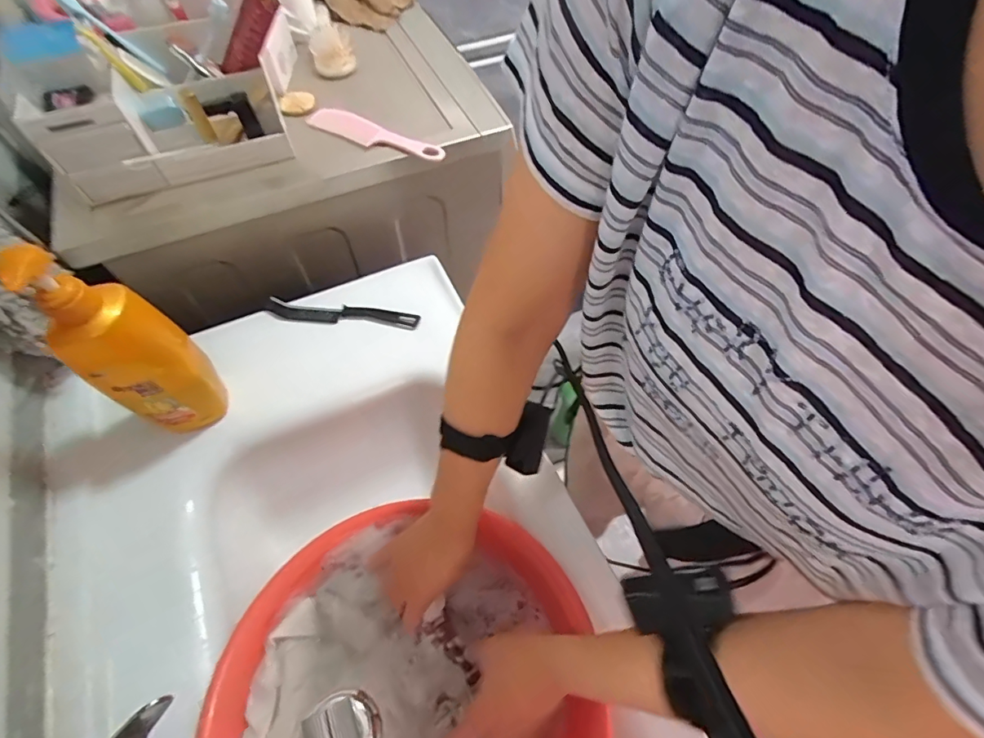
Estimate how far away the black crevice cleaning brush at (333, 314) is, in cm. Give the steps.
Edge pixels: (265, 307), (419, 323)
Physical size parallel to the image plane ≈ 21.0 cm
Size in the image = √((419 - 265)² + (323 - 307)²) = 155 px
Focal length ≈ 470 px
Distance = focal length × physical size / size in the image = 470 × 21.0 / 155 = 63.7 cm
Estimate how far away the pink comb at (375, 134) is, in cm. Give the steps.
Edge pixels: (312, 112), (440, 160)
Physical size parallel to the image plane ≈ 18.7 cm
Size in the image = √((440 - 312)² + (160 - 112)²) = 137 px
Distance = focal length × physical size / size in the image = 470 × 18.7 / 137 = 64.2 cm
